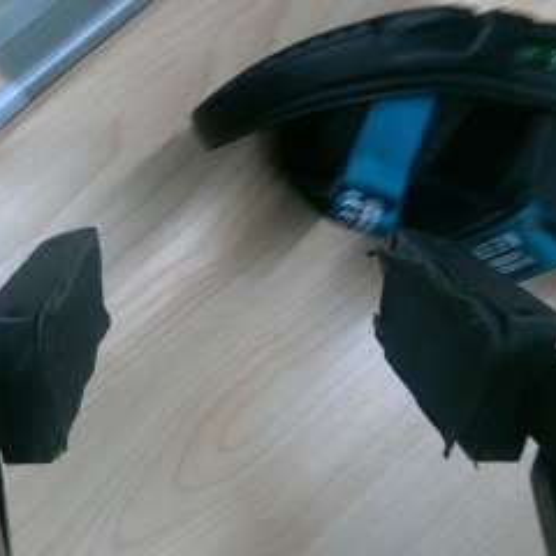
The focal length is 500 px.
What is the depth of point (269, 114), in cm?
13.9
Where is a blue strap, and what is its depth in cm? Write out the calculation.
Location: (397, 119)
Endpoints: (359, 230), (402, 98)
Size in pixels = sqrt((402 - 359)^2 + (230 - 98)^2) = 139 px
Actual size ≈ 3.8 cm
Distance = focal length * actual size / size in pixels = 500 * 3.8 / 139 = 13.7 cm
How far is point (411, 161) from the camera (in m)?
0.141
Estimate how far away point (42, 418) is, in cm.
7.8
